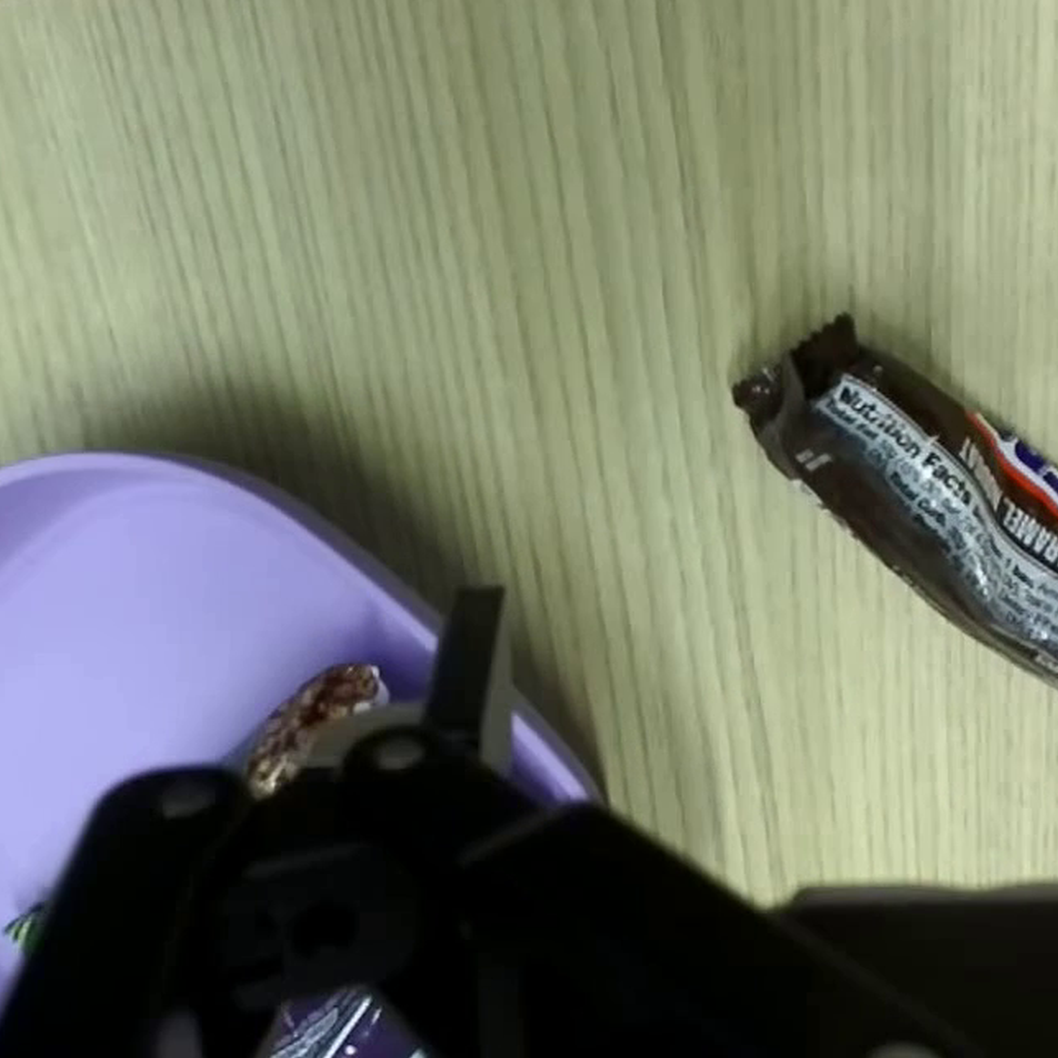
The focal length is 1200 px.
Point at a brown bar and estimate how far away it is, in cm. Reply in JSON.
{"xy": [942, 521], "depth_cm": 22.4}
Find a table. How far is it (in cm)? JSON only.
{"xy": [615, 245], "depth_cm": 23.9}
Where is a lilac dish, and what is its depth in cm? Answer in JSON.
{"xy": [104, 636], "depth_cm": 28.0}
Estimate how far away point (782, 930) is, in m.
0.082
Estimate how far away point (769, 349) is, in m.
0.243
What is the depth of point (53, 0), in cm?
23.5
